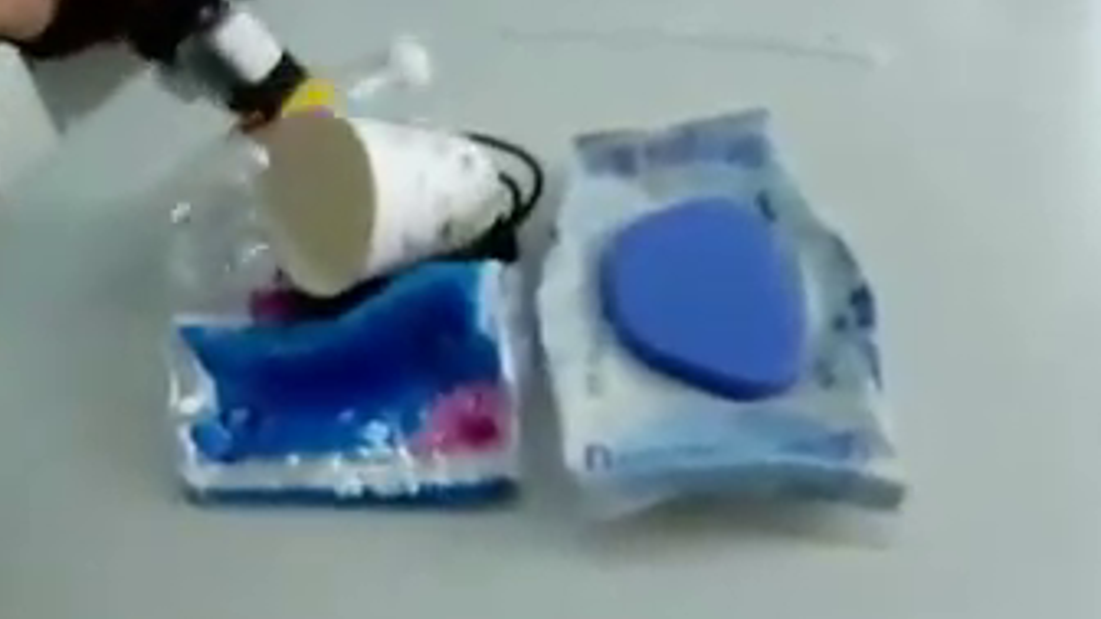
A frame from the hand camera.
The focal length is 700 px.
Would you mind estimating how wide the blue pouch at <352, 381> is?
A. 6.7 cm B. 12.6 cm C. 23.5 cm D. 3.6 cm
A
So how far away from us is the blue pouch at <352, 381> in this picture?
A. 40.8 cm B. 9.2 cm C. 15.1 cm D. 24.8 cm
D
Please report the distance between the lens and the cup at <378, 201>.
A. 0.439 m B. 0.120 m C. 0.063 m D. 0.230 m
D
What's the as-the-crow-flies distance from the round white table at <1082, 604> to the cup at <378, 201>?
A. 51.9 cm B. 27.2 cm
B
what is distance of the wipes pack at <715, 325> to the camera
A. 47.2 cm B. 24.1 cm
B
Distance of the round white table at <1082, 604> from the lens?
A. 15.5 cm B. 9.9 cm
A
